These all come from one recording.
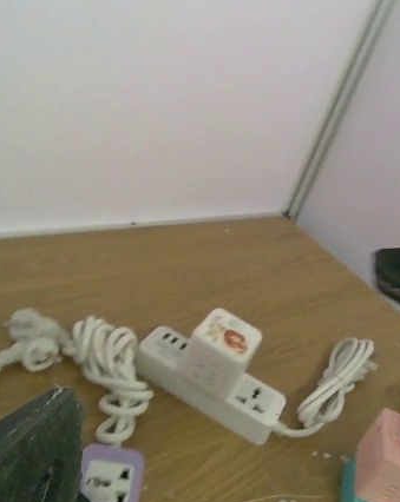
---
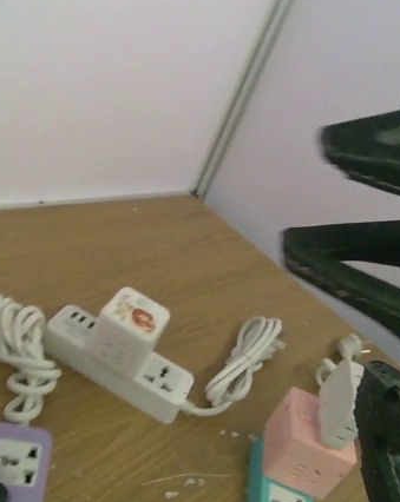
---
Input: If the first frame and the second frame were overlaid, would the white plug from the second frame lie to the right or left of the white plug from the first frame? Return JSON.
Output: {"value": "left"}
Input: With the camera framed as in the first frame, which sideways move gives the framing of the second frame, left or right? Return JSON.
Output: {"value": "right"}
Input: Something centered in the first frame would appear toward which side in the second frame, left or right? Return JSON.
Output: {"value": "left"}
